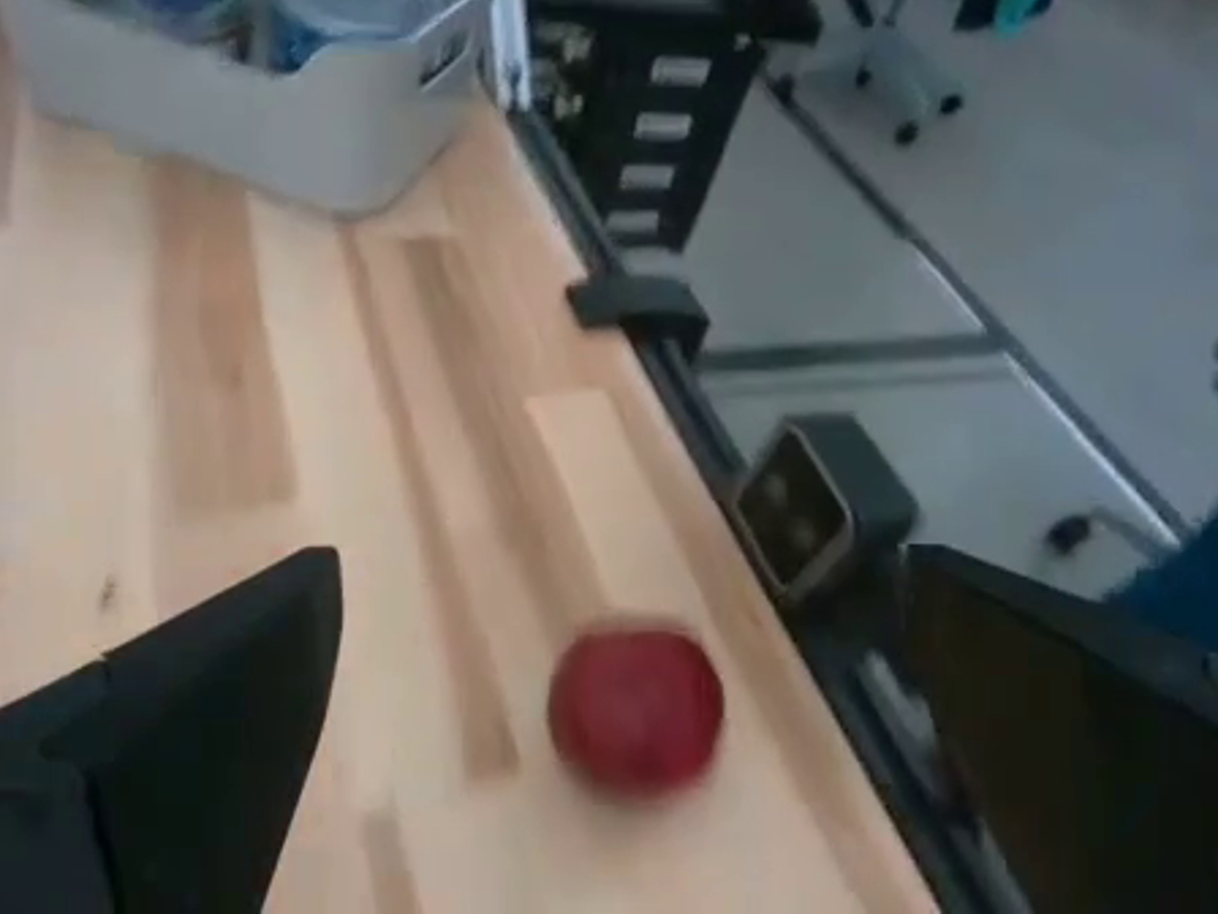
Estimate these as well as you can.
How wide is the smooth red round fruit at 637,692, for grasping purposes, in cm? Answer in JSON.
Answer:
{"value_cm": 4.4}
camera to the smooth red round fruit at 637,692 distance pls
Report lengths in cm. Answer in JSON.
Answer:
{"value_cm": 21.9}
